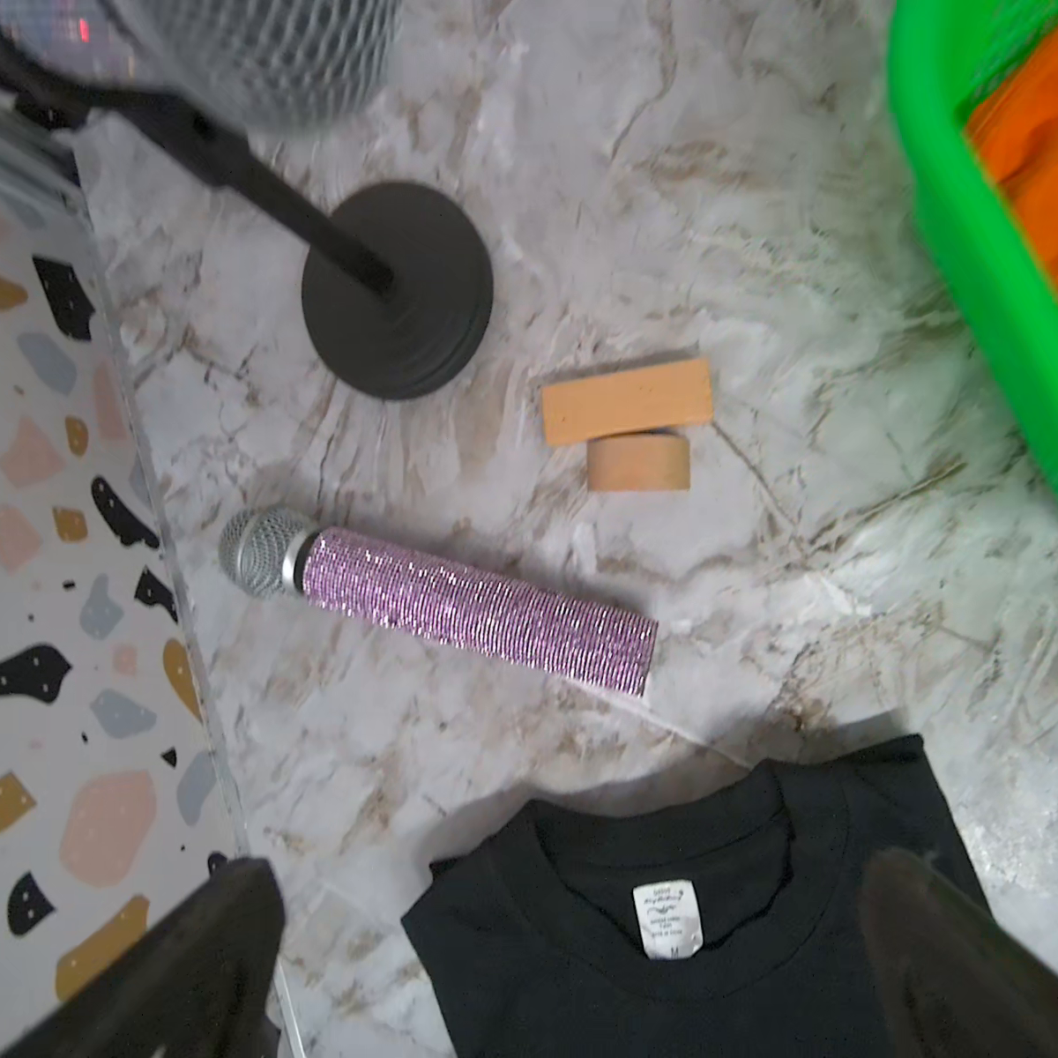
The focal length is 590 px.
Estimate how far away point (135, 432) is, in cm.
37.5
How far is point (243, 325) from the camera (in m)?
0.360
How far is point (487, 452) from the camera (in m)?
0.328
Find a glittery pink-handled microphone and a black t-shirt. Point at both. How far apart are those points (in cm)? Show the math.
Glittery pink-handled microphone: at (454, 604), depth ≈ 29.1 cm
Black t-shirt: at (525, 923), depth ≈ 29.5 cm
Difference across the image ≈ 15.2 cm
Depth difference = 29.5 - 29.1 = 0.4 cm
Straight-line distance = √(difference across the image² + depth difference²) = √(15.2² + 0.4²) = 15.2 cm
